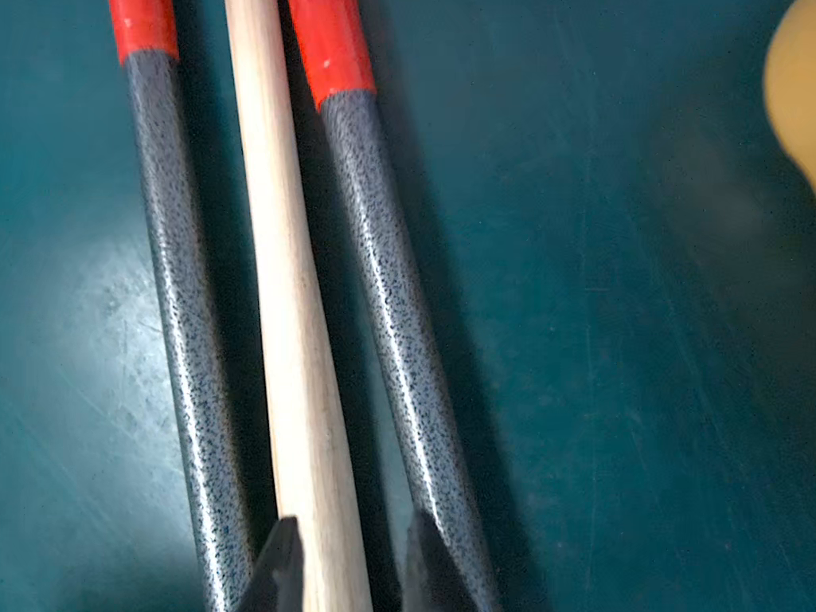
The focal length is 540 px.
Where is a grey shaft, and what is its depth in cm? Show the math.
Pixel: (351, 114)
Edge pixels: (389, 396), (446, 382)
Span in the image = √((446 - 389)² + (396 - 382)²) = 59 px
True span ≈ 2.1 cm
Distance from the camera = focal length × true span / span in the image = 540 × 2.1 / 59 = 19.2 cm
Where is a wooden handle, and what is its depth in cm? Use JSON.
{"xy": [314, 472], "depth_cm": 19.5}
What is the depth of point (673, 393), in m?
0.19
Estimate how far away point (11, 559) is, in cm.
24.3
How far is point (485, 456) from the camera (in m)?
0.20
